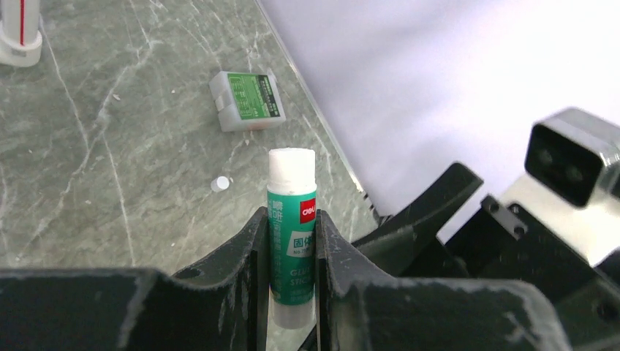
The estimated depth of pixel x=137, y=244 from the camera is 379 mm.
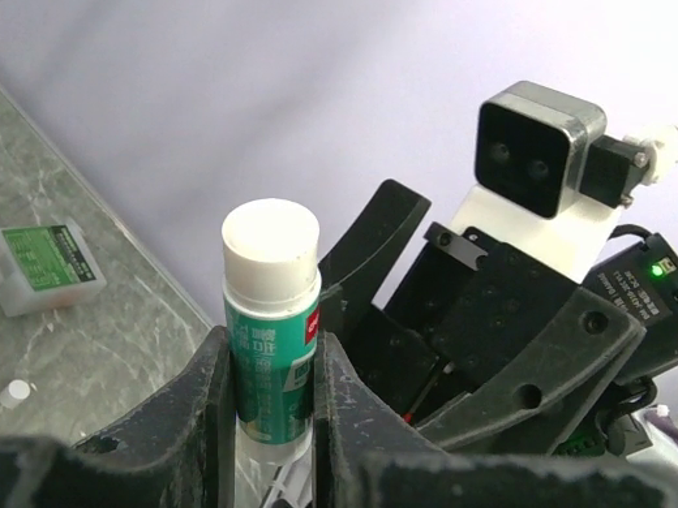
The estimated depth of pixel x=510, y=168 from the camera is 227 mm.
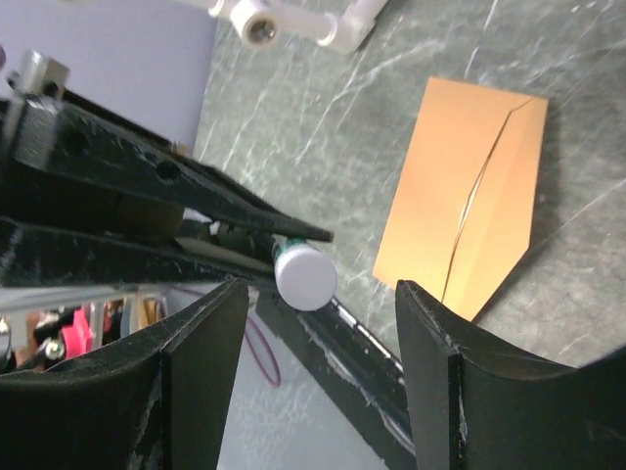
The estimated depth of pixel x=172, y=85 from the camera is 764 mm.
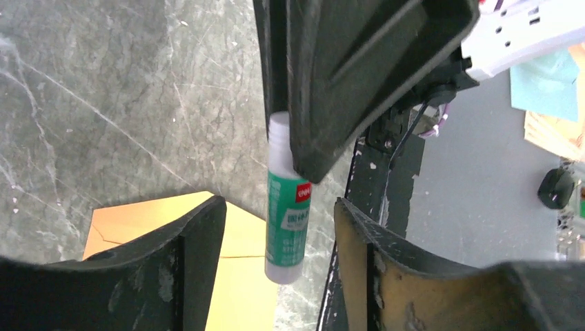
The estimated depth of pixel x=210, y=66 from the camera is 387 mm.
